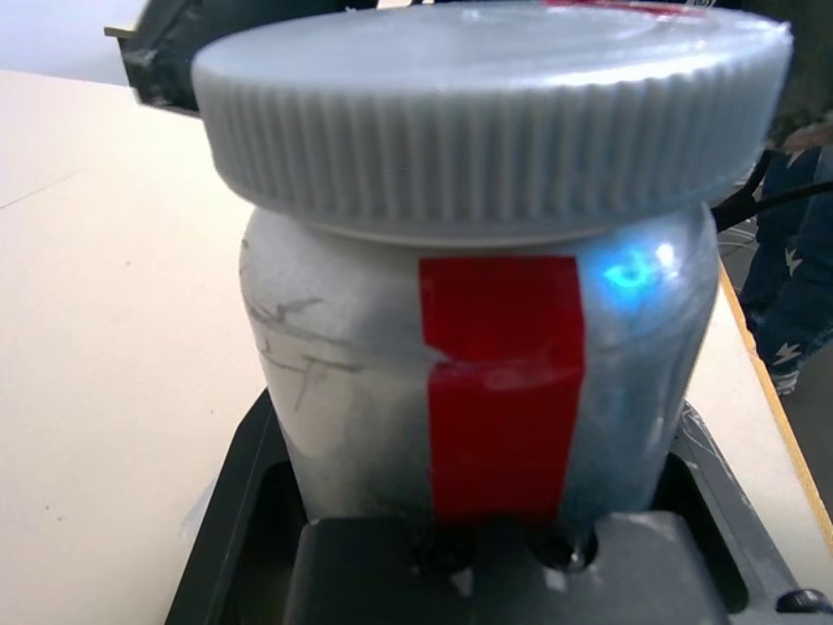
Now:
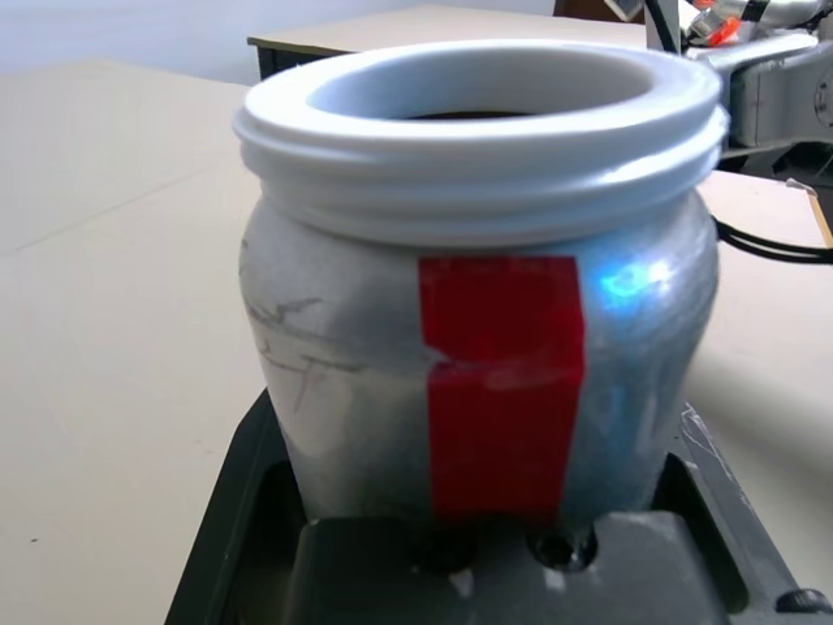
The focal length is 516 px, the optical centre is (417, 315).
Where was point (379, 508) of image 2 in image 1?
on the gripper
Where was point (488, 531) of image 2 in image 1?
on the gripper
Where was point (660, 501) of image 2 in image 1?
on the gripper
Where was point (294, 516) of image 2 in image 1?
on the gripper
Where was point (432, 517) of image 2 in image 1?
on the gripper
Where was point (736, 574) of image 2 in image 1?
on the gripper
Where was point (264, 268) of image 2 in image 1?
on the gripper
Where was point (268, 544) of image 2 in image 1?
on the gripper
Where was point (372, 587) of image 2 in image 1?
on the gripper
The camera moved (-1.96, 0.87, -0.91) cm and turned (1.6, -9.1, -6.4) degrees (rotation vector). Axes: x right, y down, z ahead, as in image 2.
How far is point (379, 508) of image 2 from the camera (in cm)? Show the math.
In image 1: it moves with the camera, so can't triangulate
Depth by eye ≈ 6.6 cm
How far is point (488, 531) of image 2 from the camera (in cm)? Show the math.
In image 1: it moves with the camera, so can't triangulate
Depth by eye ≈ 6.0 cm
